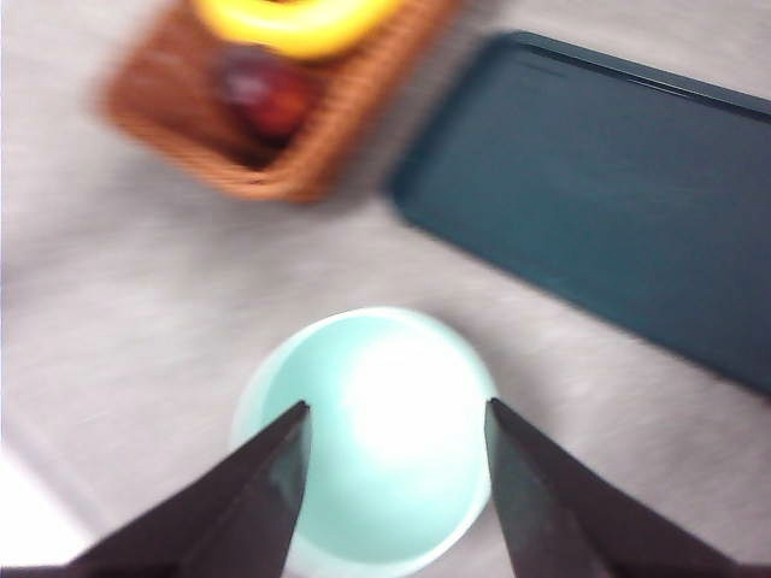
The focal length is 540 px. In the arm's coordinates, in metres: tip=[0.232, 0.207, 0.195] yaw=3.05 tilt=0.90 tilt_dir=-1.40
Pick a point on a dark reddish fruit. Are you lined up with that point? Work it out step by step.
Dark reddish fruit: at (269, 90)
Where the gripper would land if lowered straight down: (500, 504)
Gap right in the picture ≈ -0.113 m
Gap up in the picture ≈ 0.234 m
Picture right, in the arm's axes = (cos(yaw), sin(yaw)) = (cos(3.05), sin(3.05)) = (-0.996, 0.091)
Picture up, in the arm's axes = (-sin(yaw), cos(yaw)) = (-0.091, -0.996)
Move = gap right * picture right + gap up * picture up = -0.113 * (-0.996, 0.091) + 0.234 * (-0.091, -0.996) = (0.091, -0.243) m
Target = tip + move = (0.232, 0.207) + (0.091, -0.243) = (0.323, -0.036) m
Length of the move = sqrt(0.091^2 + (-0.243)^2) = 0.259 m
Lined up (within 0.02 m)? 0.259 >= 0.02, so no
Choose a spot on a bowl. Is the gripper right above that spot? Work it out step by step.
Bowl: at (394, 385)
Where the gripper would land if lowered straight down: (500, 504)
Gap right in the picture ≈ -0.053 m
Gap up in the picture ≈ 0.062 m
Picture right, in the arm's axes = (cos(yaw), sin(yaw)) = (cos(3.05), sin(3.05)) = (-0.996, 0.091)
Picture up, in the arm's axes = (-sin(yaw), cos(yaw)) = (-0.091, -0.996)
Move = gap right * picture right + gap up * picture up = -0.053 * (-0.996, 0.091) + 0.062 * (-0.091, -0.996) = (0.047, -0.067) m
Target = tip + move = (0.232, 0.207) + (0.047, -0.067) = (0.279, 0.140) m
Length of the move = sqrt(0.047^2 + (-0.067)^2) = 0.082 m
Lined up (within 0.02 m)? 0.082 >= 0.02, so no
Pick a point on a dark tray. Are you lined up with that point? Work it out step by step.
Dark tray: at (606, 177)
Where the gripper would land if lowered straight down: (500, 504)
Gap right in the picture ≈ 0.078 m
Gap up in the picture ≈ 0.178 m
Picture right, in the arm's axes = (cos(yaw), sin(yaw)) = (cos(3.05), sin(3.05)) = (-0.996, 0.091)
Picture up, in the arm's axes = (-sin(yaw), cos(yaw)) = (-0.091, -0.996)
Move = gap right * picture right + gap up * picture up = 0.078 * (-0.996, 0.091) + 0.178 * (-0.091, -0.996) = (-0.094, -0.170) m
Target = tip + move = (0.232, 0.207) + (-0.094, -0.170) = (0.138, 0.037) m
Length of the move = sqrt((-0.094)^2 + (-0.170)^2) = 0.194 m
Lined up (within 0.02 m)? 0.194 >= 0.02, so no
